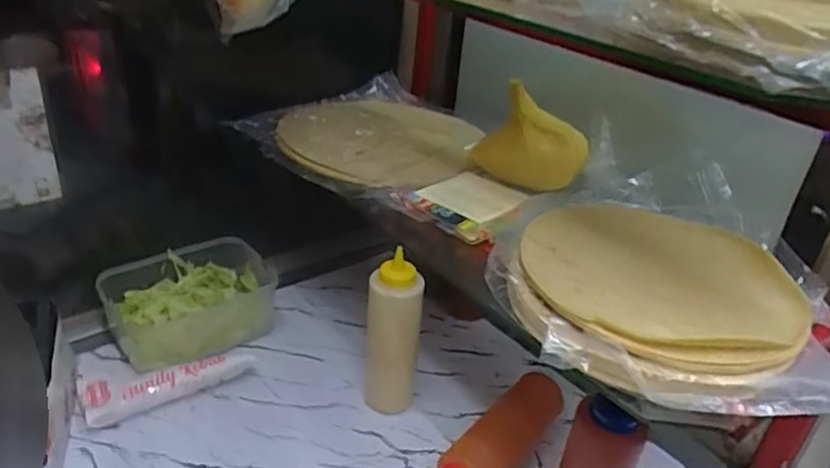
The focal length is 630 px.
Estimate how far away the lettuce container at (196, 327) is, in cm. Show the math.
Opposite edges: (108, 326), (277, 278)
Real size ≈ 23.1 cm
Size in pixels = √((277 - 108)² + (326 - 278)²) = 176 px
Depth = focal length · real size / size in pixels = 630 · 23.1 / 176 = 82.7 cm
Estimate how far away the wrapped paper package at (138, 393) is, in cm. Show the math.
Opposite edges: (83, 415), (254, 355)
Real size ≈ 21.1 cm
Size in pixels = √((254 - 83)² + (415 - 355)²) = 181 px
Depth = focal length · real size / size in pixels = 630 · 21.1 / 181 = 73.4 cm
